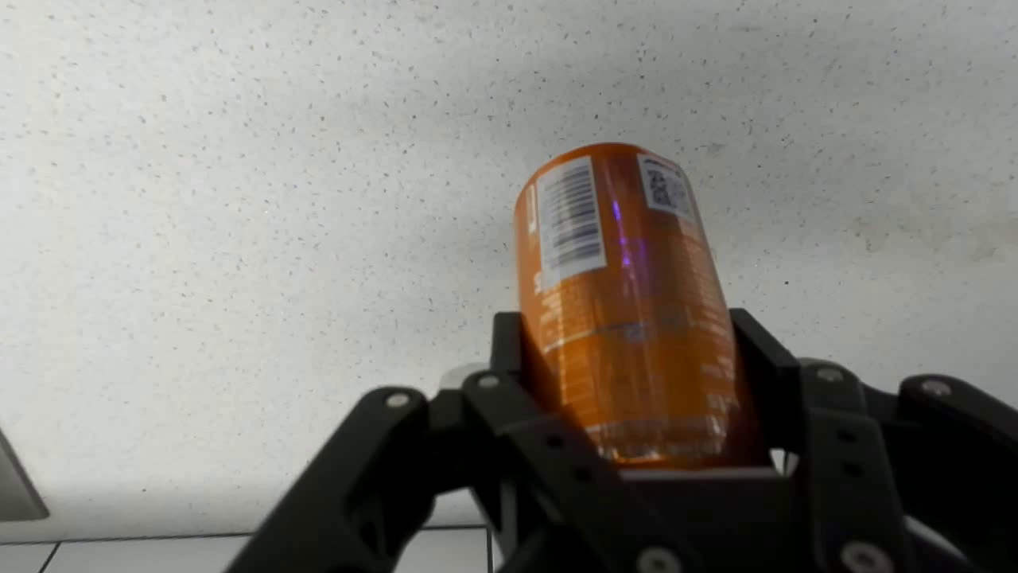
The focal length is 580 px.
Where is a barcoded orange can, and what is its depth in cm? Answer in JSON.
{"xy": [634, 367], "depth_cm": 12.5}
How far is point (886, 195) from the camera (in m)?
0.40
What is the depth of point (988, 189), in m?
0.40
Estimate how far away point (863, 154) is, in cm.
38.0
